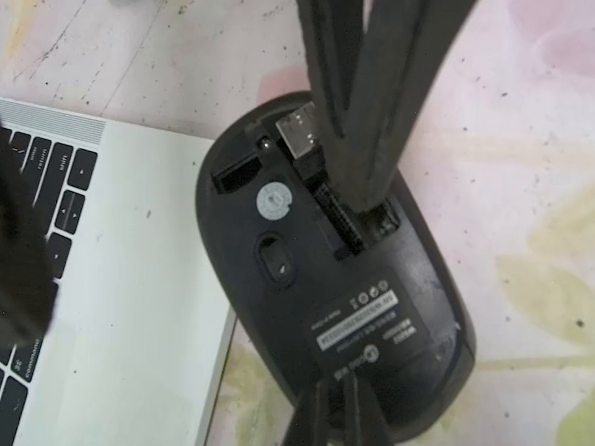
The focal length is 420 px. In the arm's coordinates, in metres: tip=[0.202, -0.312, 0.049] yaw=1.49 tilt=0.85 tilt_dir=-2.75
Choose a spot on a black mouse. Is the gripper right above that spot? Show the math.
Black mouse: pixel (336, 282)
Spot straight below the gripper: (335, 406)
Offset right in the picture: about -0.003 m
Offset up in the picture: about 0.027 m
Picture right, in the arm's axes = (cos(yaw), sin(yaw)) = (cos(1.49), sin(1.49)) = (0.081, 0.997)
Picture up, in the arm's axes = (-sin(yaw), cos(yaw)) = (-0.997, 0.081)
Move = offset right * picture right + offset up * picture up = -0.003 * (0.081, 0.997) + 0.027 * (-0.997, 0.081) = (-0.027, -0.001) m
Target = tip + move = (0.202, -0.312) + (-0.027, -0.001) = (0.175, -0.313) m
Distance to move = sqrt((-0.027)^2 + (-0.001)^2) = 0.027 m
Lined up (within 0.02 m)? 0.027 >= 0.02, so no
